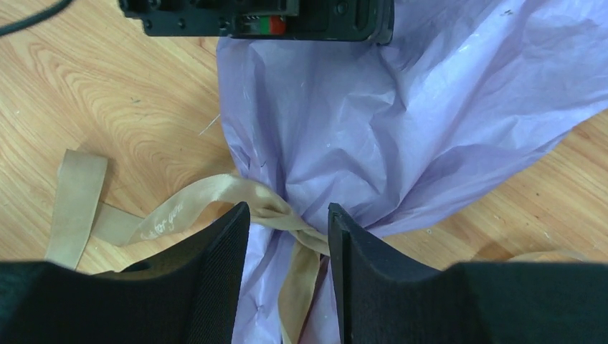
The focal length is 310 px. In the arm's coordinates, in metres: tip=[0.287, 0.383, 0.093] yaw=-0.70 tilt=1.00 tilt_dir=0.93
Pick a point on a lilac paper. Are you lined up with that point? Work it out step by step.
Lilac paper: at (387, 130)
Going straight down, the gripper lands at: (292, 210)
Gap right in the image ~ 0.046 m
Gap up in the image ~ 0.036 m
Image right, in the arm's axes = (cos(yaw), sin(yaw)) = (cos(-0.70), sin(-0.70)) = (0.765, -0.644)
Image up, in the arm's axes = (-sin(yaw), cos(yaw)) = (0.644, 0.765)
Move = gap right * image right + gap up * image up = 0.046 * (0.765, -0.644) + 0.036 * (0.644, 0.765) = (0.058, -0.002) m
New position = tip + move = (0.287, 0.383) + (0.058, -0.002) = (0.345, 0.381) m
Length of the move = sqrt(0.058**2 + (-0.002)**2) = 0.058 m
Lined up (within 0.02 m)? 0.058 >= 0.02, so no
